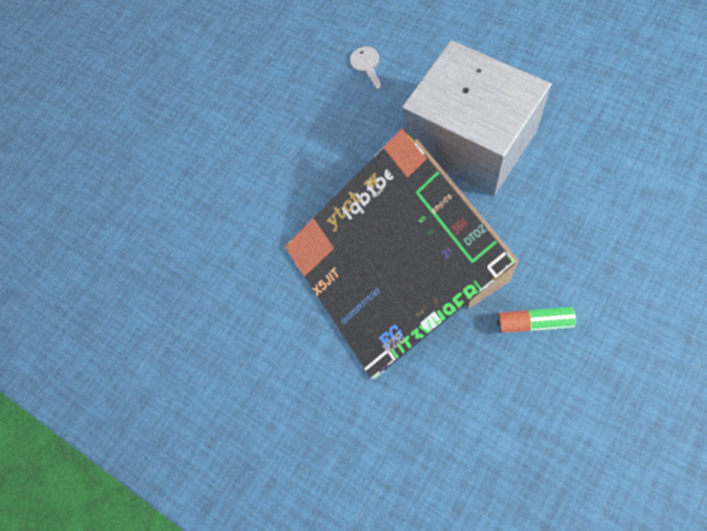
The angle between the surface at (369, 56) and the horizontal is 0°.
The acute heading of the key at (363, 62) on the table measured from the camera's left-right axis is 50°.
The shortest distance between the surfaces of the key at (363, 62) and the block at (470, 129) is 51 mm.
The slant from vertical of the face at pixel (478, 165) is 0°.
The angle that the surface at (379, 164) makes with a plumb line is 63°.
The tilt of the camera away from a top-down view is 21°.
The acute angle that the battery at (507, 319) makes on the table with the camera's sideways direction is 3°.
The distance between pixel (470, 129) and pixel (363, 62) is 148 mm.
